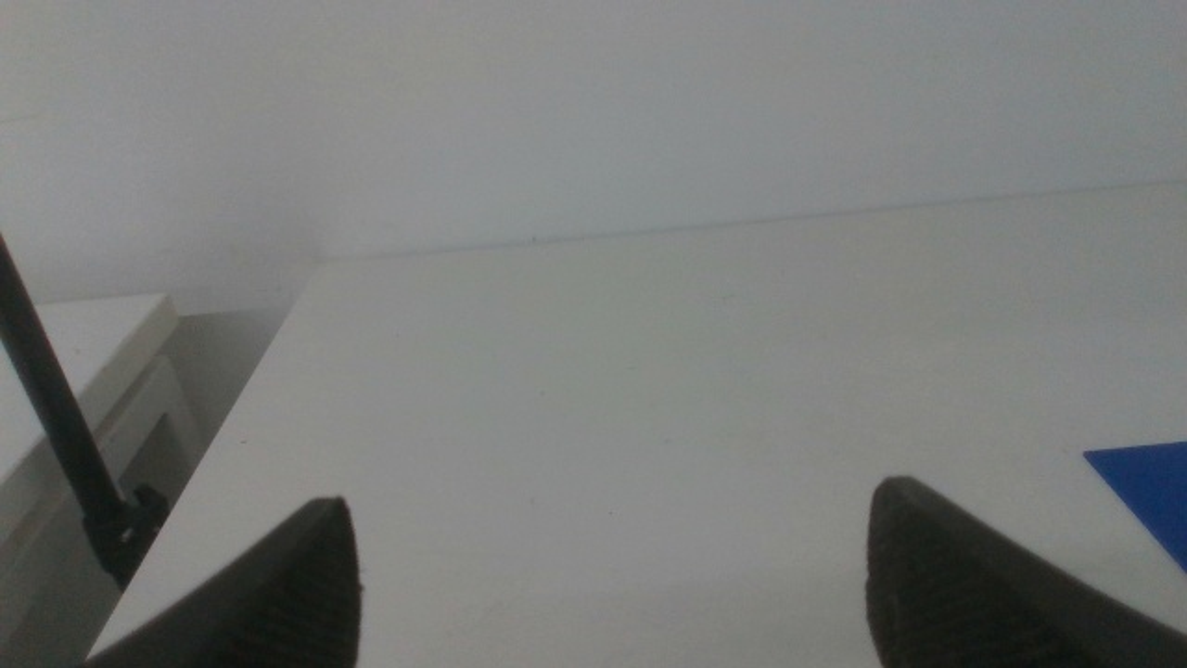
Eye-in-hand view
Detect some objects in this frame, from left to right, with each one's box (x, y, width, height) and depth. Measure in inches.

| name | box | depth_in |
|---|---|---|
| black metal pole | [0, 236, 124, 287] | 16.2 |
| white cabinet | [0, 295, 204, 371] | 21.6 |
| blue flat sheet | [1085, 442, 102, 130] | 14.0 |

